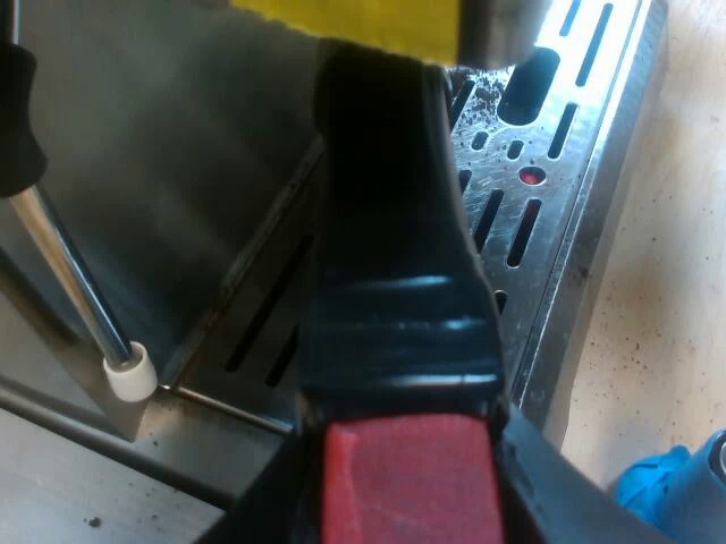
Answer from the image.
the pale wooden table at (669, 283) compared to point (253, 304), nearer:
point (253, 304)
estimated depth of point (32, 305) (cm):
18
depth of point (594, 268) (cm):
27
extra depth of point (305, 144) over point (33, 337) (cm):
10
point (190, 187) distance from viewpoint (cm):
22
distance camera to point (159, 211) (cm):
21
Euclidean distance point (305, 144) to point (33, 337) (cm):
14
